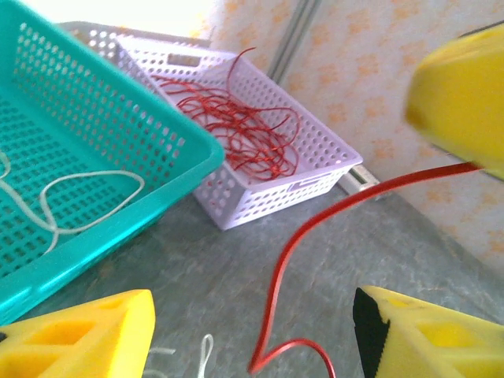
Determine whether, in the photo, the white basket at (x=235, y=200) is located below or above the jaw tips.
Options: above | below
above

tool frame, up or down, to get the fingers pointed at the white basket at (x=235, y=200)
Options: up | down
down

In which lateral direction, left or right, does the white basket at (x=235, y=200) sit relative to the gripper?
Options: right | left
left

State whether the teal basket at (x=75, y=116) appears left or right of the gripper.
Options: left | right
left

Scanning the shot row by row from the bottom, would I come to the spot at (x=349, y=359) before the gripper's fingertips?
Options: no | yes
yes

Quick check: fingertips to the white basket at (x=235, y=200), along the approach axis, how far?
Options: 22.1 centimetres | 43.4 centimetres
22.1 centimetres

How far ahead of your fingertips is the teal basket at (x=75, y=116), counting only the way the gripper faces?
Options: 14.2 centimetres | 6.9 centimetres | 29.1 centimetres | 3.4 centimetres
29.1 centimetres

